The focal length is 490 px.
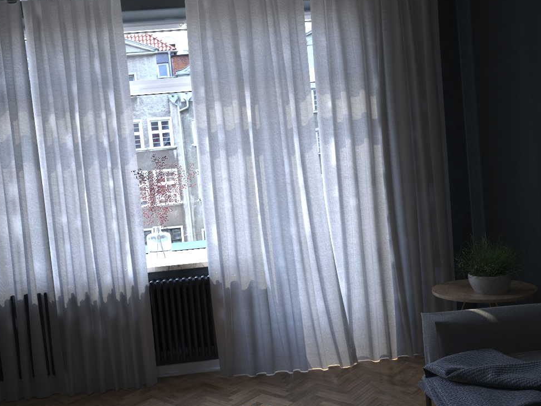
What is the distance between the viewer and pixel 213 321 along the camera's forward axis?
3.56 metres

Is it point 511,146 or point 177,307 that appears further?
point 177,307

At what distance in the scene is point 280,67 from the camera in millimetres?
3496

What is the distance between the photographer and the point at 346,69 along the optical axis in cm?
355

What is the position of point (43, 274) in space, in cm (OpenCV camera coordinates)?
(-161, 51, 346)

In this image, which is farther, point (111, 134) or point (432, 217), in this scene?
point (432, 217)

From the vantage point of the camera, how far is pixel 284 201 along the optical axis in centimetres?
350

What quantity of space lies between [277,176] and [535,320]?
1822 millimetres

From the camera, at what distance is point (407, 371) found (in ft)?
11.0

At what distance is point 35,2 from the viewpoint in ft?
11.0

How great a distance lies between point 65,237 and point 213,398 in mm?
1512

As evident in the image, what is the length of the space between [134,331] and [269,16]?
8.00 feet

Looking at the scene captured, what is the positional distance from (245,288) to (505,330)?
1.71 metres

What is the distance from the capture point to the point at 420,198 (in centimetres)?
363

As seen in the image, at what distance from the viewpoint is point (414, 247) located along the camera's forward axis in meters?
3.60

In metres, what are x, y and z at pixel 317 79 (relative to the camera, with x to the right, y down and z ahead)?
(0.34, -0.89, 3.57)

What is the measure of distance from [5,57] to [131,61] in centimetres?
87

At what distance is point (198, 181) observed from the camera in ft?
12.8

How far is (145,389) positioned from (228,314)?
781 mm

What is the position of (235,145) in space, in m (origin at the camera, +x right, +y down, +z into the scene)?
(-0.25, -0.41, 3.50)

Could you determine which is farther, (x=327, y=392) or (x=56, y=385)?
(x=56, y=385)
